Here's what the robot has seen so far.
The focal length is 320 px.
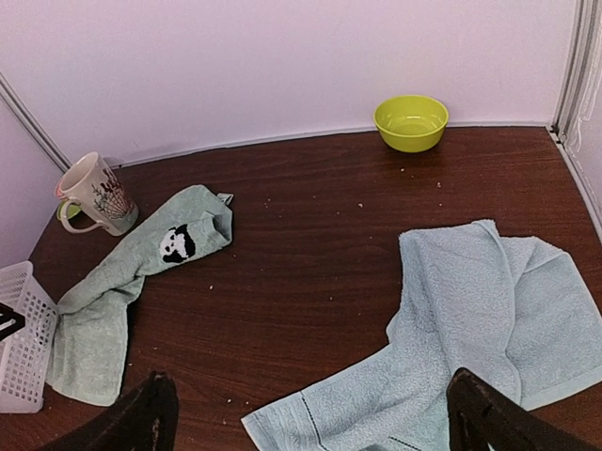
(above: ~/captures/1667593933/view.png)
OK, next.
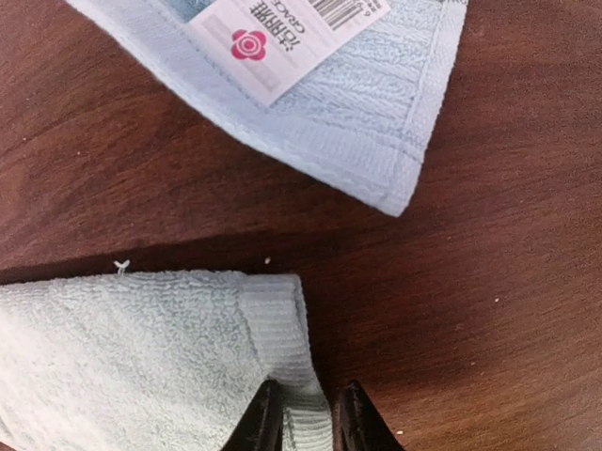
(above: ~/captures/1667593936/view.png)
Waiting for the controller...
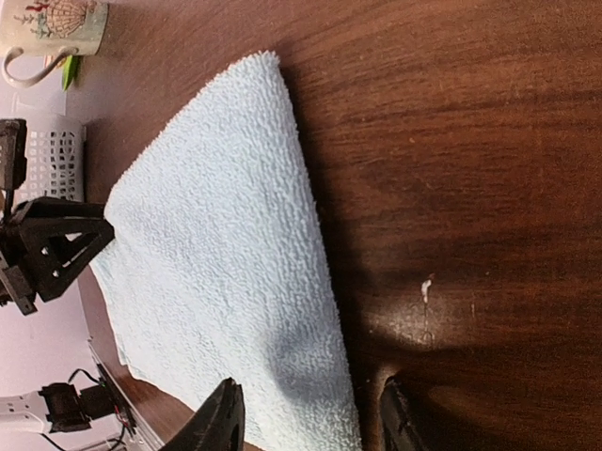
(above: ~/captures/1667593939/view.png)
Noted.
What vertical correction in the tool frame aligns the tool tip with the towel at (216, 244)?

1.3 in up

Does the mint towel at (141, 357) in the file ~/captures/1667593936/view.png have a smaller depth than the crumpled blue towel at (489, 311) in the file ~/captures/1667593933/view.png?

Yes

